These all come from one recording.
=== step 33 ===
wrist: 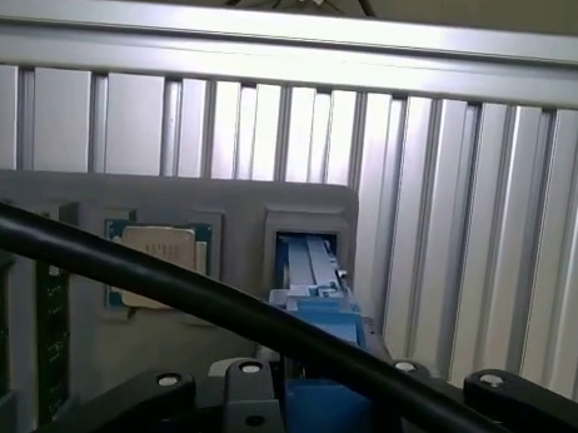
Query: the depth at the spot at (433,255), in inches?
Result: 10.7
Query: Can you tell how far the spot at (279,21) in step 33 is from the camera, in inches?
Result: 10.1
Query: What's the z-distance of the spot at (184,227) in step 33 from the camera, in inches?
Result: 9.9
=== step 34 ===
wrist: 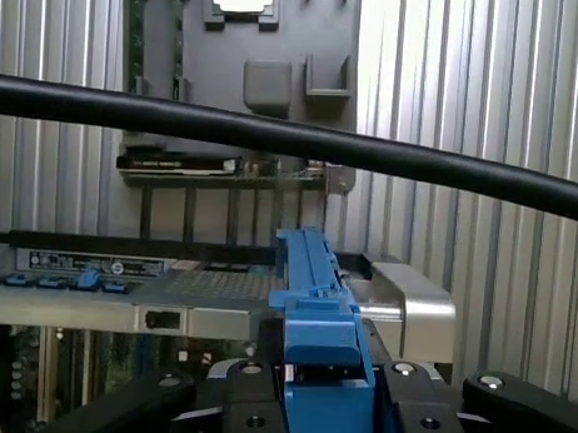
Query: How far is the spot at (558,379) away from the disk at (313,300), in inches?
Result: 17.0
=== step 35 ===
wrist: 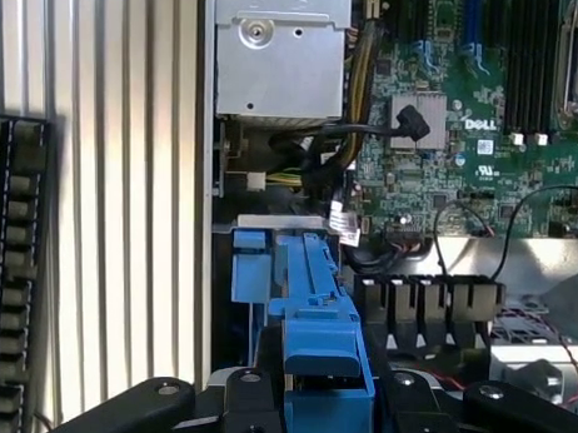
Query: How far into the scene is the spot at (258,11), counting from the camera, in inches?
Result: 9.2
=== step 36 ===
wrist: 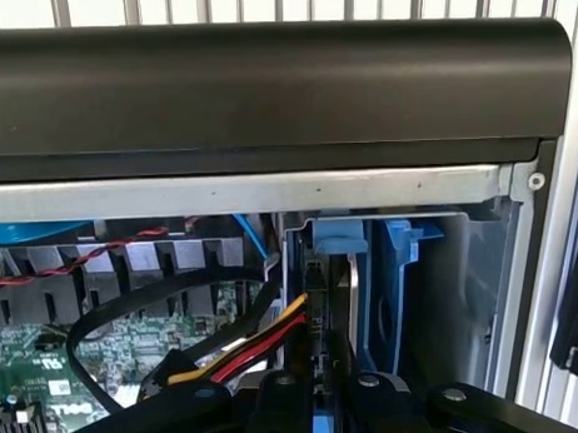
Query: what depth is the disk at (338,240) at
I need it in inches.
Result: 5.9
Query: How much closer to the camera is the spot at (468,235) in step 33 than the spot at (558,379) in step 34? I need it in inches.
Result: 7.7
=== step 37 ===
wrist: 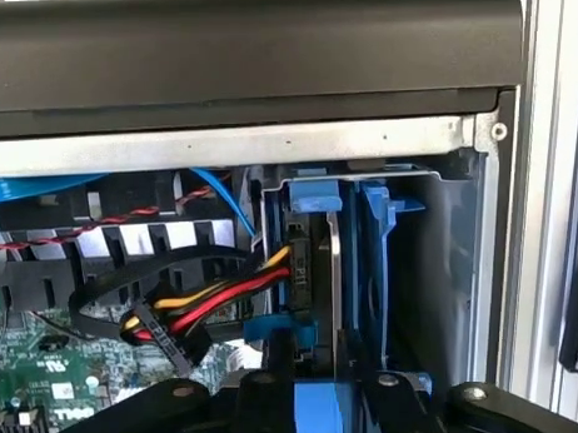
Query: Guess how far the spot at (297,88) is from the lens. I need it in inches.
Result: 5.4
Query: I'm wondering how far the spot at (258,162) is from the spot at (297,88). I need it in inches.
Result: 0.9
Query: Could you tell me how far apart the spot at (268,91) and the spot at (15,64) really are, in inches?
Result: 2.8
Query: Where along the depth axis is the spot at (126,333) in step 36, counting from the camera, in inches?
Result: 12.5
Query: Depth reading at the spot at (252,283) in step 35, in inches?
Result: 10.3
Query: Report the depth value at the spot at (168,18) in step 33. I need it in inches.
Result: 10.0
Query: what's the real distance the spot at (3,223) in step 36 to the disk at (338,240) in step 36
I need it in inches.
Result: 3.8
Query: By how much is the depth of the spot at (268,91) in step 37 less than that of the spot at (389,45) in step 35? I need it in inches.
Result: 9.9
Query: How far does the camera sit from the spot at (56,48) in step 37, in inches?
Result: 5.2
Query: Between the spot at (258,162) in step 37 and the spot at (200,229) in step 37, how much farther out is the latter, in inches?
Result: 3.1
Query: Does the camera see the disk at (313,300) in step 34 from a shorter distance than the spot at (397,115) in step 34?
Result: Yes.
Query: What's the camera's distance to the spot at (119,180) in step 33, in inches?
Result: 10.1
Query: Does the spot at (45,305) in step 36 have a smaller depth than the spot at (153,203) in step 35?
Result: Yes.
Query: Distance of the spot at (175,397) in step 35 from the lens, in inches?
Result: 3.9
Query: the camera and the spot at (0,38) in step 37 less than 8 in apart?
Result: Yes.
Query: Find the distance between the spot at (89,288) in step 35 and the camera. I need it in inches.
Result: 16.3
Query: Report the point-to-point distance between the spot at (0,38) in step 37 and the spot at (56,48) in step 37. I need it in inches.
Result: 0.6
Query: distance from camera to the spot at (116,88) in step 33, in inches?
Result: 10.2
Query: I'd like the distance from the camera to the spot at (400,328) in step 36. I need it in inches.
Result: 7.8
